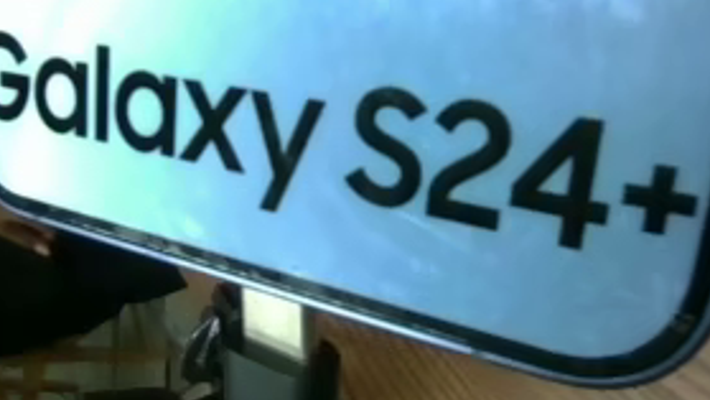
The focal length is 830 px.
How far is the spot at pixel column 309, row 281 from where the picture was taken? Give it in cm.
~6.8 cm
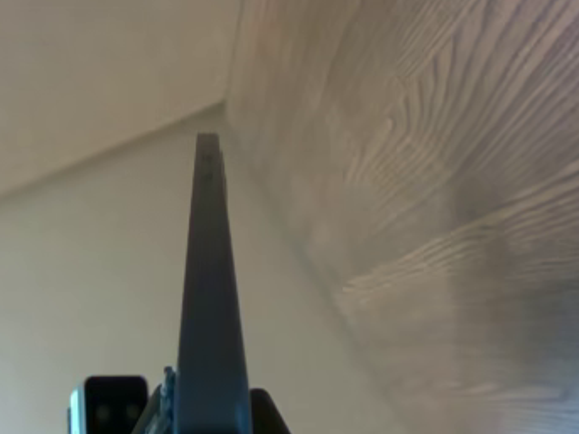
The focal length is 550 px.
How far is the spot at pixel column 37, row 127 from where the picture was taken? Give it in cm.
~70.1 cm
